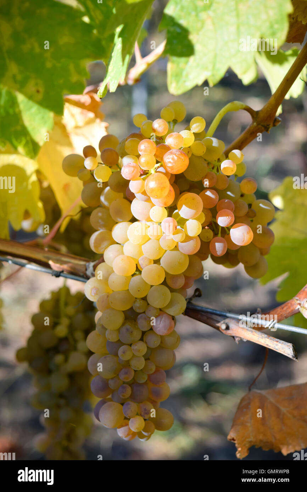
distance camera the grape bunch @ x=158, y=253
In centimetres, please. roughly 28.9 cm
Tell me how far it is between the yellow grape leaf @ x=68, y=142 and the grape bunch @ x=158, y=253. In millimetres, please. roughly 187 mm
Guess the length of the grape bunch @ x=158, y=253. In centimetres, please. roughly 18.8 cm
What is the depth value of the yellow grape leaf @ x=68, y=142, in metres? roughly 0.435 m
